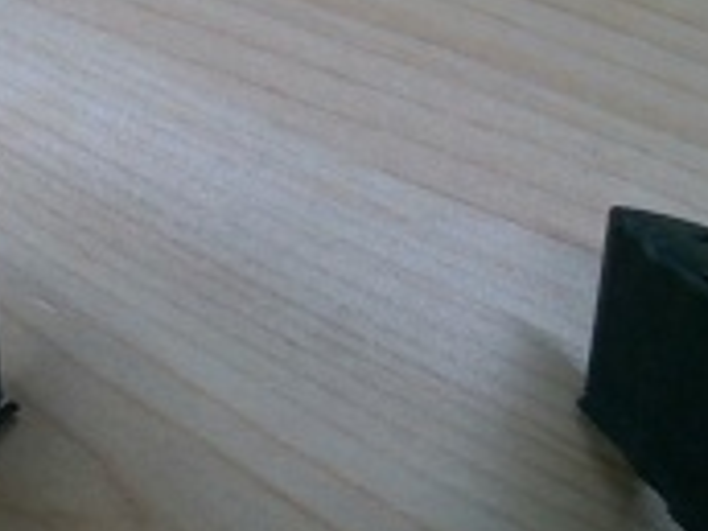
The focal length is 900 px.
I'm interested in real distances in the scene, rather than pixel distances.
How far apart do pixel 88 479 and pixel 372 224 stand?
0.05 meters

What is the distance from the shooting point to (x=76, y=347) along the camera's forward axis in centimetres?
10.5

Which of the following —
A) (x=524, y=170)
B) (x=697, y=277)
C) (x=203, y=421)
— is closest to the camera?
(x=697, y=277)

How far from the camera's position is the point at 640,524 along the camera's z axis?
10.7cm

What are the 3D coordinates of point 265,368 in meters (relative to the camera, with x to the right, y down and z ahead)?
(-0.011, 0.012, 0.108)

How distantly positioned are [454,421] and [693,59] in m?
0.07

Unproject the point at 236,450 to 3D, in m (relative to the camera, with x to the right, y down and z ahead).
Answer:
(-0.014, 0.021, 0.103)

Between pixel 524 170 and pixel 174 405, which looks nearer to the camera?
pixel 174 405

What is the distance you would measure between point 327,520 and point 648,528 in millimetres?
35

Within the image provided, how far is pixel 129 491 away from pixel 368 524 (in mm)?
27

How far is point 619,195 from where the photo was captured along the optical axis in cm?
12.6

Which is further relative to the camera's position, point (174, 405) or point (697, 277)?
point (174, 405)

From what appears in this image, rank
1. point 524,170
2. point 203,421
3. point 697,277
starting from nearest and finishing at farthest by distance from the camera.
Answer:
point 697,277 < point 203,421 < point 524,170

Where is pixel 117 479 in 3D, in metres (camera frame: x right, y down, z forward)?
(-0.027, 0.024, 0.099)

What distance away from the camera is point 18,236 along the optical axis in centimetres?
11.0

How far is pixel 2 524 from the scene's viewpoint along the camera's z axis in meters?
0.10

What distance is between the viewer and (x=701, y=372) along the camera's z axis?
8.1 cm

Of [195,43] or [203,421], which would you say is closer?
[203,421]

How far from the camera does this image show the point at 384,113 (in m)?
0.13

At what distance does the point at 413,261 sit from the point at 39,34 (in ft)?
0.21

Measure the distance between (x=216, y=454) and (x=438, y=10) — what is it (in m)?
0.07

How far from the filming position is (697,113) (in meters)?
0.13

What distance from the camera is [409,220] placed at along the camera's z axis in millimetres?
120
